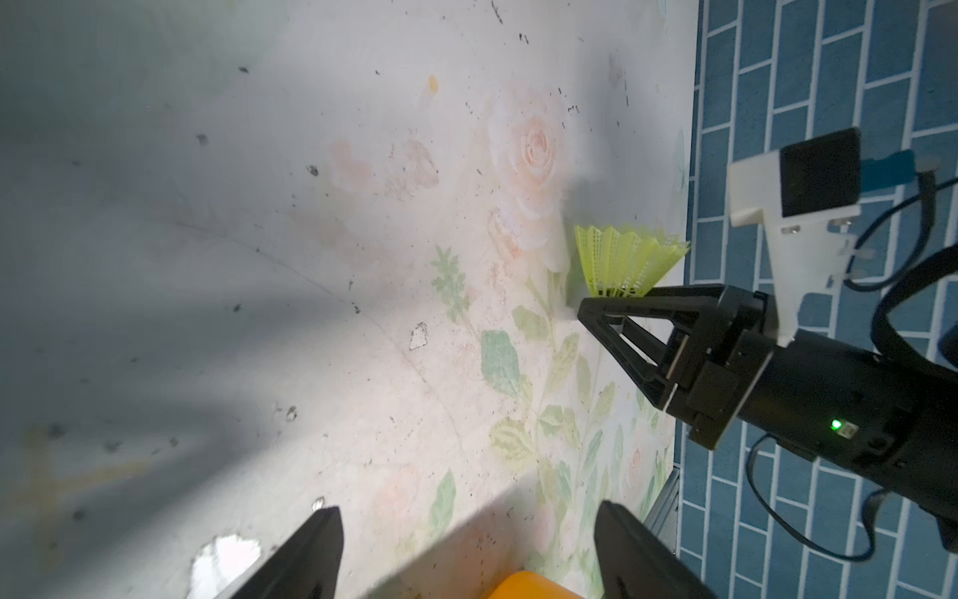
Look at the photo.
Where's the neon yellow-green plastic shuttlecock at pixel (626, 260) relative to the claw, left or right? For the neon yellow-green plastic shuttlecock at pixel (626, 260), it's right.
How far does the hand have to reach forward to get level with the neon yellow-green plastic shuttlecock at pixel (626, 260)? About 14.2 centimeters along the axis.
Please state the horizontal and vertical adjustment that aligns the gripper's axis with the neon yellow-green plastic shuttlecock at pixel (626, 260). To line the gripper up with the neon yellow-green plastic shuttlecock at pixel (626, 260) in its own frame, it should move 10.0 centimeters to the right and 2.3 centimeters up.
